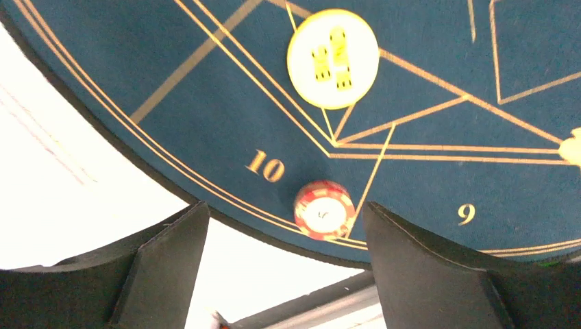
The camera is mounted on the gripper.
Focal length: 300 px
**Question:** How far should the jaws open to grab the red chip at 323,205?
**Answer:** 1.6 in

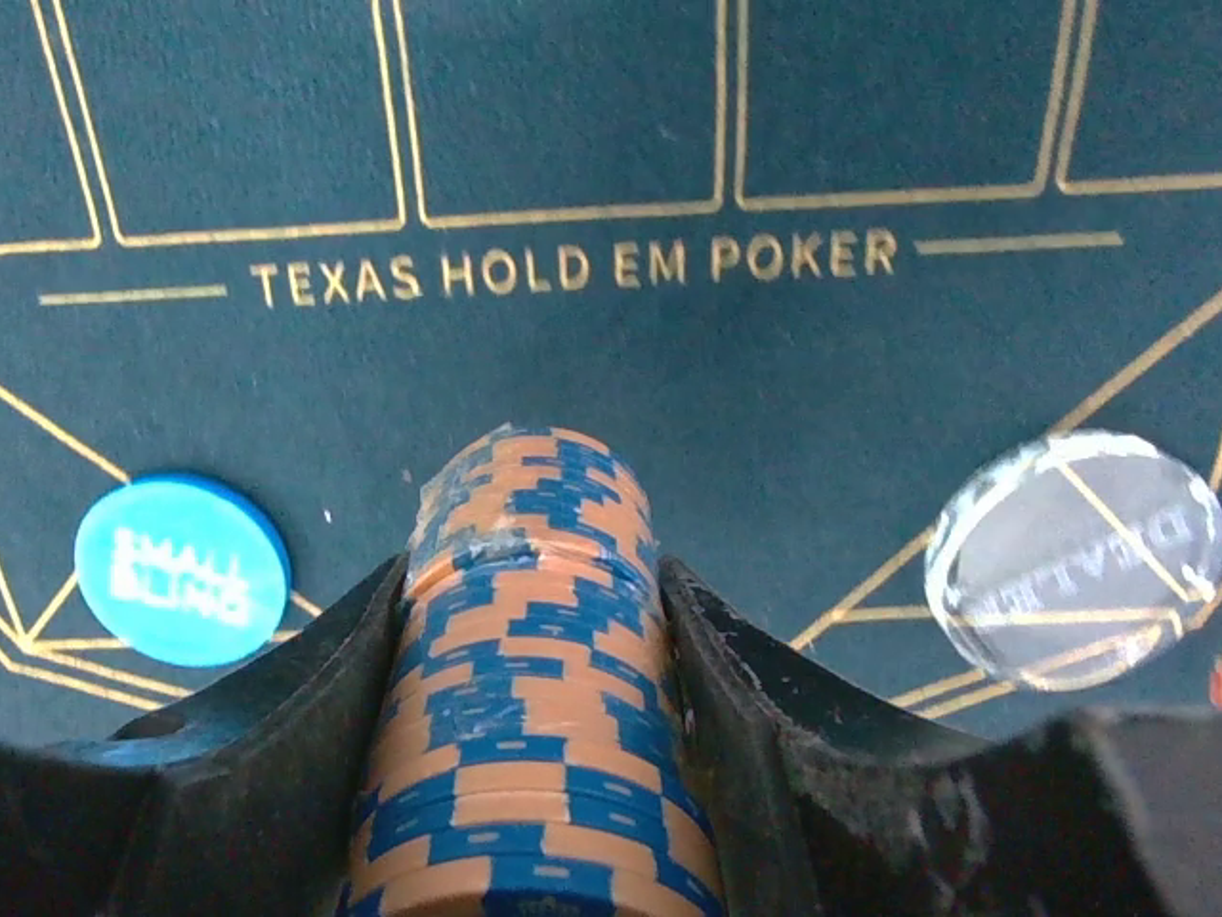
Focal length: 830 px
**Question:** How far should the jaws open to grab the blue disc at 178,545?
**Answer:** 2.0 in

